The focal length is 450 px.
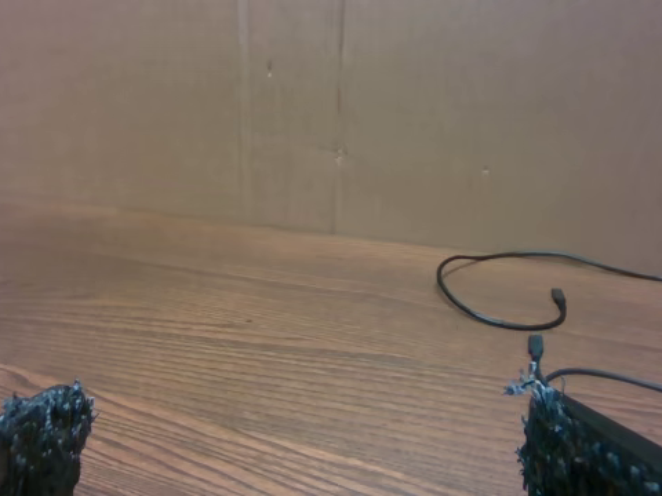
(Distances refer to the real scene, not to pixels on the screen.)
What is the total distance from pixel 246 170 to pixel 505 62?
1.217 ft

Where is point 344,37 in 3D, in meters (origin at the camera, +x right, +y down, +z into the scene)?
(0.016, -0.264, 0.559)

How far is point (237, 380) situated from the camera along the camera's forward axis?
14.64 inches

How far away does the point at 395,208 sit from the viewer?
2.048ft

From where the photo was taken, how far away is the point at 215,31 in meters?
0.598

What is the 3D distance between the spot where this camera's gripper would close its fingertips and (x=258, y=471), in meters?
0.234

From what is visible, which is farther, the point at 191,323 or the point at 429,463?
the point at 191,323

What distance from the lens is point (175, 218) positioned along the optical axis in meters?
0.710

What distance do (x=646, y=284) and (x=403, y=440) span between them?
0.399 m

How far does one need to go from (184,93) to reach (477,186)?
0.435 meters

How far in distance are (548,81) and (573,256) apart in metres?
0.221

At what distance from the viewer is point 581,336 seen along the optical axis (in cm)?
44.1

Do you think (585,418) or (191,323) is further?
(191,323)

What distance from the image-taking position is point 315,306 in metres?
0.481

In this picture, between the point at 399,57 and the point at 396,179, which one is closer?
the point at 399,57

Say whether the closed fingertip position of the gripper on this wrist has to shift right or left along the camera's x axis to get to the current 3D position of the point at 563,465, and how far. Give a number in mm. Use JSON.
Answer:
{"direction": "right", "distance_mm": 48}

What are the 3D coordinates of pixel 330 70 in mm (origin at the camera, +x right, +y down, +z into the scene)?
(-1, -230, 579)

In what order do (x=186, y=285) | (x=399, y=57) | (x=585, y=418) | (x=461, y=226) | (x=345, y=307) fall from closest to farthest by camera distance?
(x=585, y=418)
(x=345, y=307)
(x=186, y=285)
(x=399, y=57)
(x=461, y=226)

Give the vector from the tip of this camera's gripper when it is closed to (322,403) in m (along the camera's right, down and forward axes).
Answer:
(-0.003, 0.088, 0.257)

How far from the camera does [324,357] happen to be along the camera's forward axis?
404 mm

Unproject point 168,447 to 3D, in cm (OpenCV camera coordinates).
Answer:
(-11.4, 14.0, 30.8)

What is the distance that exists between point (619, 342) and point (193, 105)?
602 mm

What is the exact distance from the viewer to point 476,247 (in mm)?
614

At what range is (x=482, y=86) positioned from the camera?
539 mm

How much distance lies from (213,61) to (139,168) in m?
0.220

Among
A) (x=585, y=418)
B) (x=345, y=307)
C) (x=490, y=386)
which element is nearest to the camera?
(x=585, y=418)

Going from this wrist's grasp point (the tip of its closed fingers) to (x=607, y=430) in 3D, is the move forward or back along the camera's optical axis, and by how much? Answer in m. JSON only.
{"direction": "back", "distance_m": 0.019}
